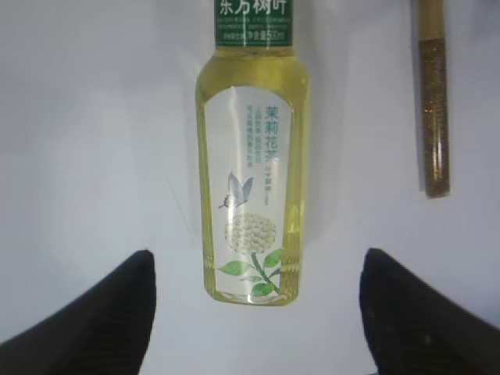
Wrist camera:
How far vertically does the bottle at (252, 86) sit from the gripper's forward line, in the gripper's own frame? Answer: I'd say 0.046 m up.
Would the gripper still be short of the bottle after advancing 0.035 m in the direction it points? Write 1 for yes and 0 for no. Answer: 1
